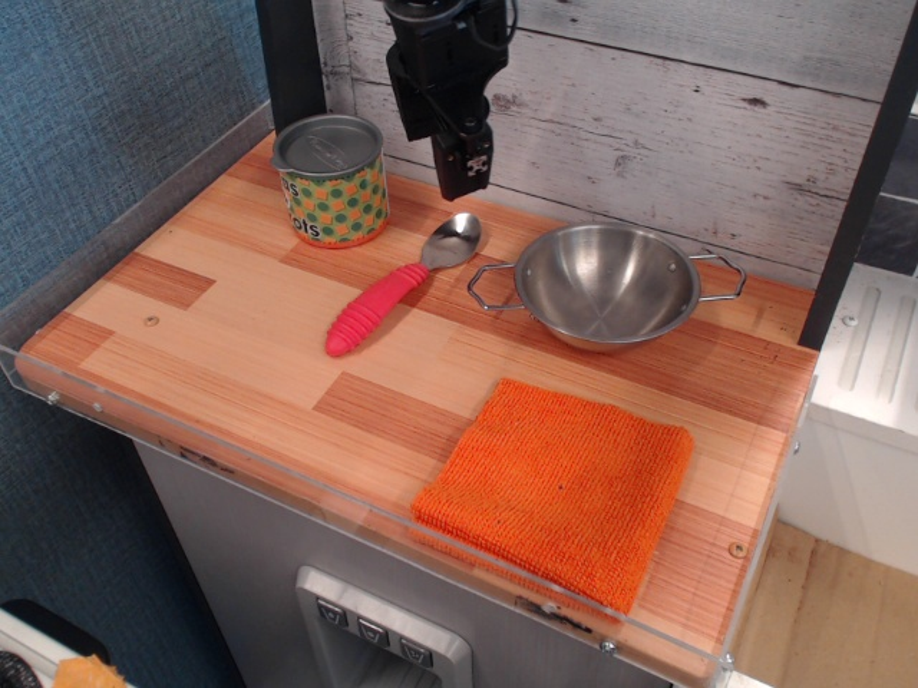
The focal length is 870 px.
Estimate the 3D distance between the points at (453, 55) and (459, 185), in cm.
7.3
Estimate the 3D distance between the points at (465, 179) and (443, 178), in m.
0.02
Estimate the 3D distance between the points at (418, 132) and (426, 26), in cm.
11.3
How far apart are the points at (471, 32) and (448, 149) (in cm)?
5.6
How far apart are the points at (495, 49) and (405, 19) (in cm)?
5.5
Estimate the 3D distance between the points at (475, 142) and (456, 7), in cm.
6.2
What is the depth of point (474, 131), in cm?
41.7
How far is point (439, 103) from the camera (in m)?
0.43
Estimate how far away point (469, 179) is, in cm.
47.1
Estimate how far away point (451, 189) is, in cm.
46.2
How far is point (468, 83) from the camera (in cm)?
43.5
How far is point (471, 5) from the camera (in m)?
0.40
